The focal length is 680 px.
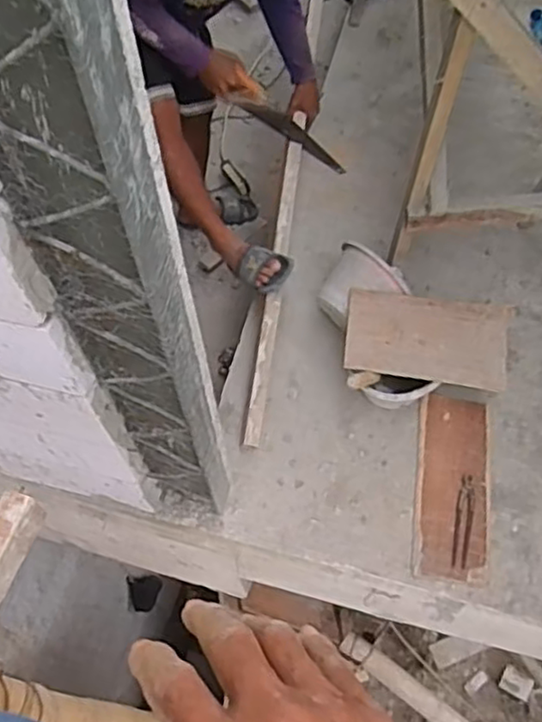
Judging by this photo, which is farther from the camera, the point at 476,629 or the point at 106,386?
the point at 476,629

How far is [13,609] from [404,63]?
223.9cm

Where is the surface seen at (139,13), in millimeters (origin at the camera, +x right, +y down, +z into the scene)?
(-282, -744, 1472)

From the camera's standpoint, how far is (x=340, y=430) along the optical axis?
166.9cm

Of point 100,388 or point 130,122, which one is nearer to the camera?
point 130,122

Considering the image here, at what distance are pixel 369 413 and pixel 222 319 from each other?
71.7 centimetres

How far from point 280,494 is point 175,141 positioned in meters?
0.89

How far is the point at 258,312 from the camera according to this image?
173.2cm

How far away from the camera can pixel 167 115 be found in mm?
1616

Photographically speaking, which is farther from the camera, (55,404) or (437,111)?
(437,111)

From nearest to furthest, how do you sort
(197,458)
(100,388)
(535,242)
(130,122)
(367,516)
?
(130,122)
(100,388)
(197,458)
(367,516)
(535,242)

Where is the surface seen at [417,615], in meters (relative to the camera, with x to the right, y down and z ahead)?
(0.353, 0.618, 1.640)

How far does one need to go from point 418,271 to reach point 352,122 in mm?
592

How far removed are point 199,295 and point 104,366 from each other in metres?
1.18

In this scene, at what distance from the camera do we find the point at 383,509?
1.56 m

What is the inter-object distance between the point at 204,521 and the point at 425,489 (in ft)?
1.70

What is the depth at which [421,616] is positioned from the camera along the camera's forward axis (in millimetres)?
1634

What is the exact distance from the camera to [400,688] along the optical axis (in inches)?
90.68

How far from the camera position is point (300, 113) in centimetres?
181.7

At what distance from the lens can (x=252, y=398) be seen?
1.65 metres

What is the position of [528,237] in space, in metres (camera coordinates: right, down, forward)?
(0.691, -0.331, 1.870)

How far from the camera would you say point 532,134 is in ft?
6.69

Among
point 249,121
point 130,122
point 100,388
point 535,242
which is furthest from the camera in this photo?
point 249,121
